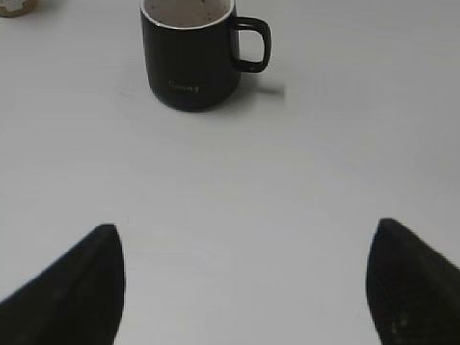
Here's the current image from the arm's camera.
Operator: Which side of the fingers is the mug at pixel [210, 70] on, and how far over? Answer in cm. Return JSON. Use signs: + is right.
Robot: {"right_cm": -2.8}
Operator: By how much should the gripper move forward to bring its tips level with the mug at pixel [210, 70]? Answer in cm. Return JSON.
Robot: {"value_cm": 30.4}
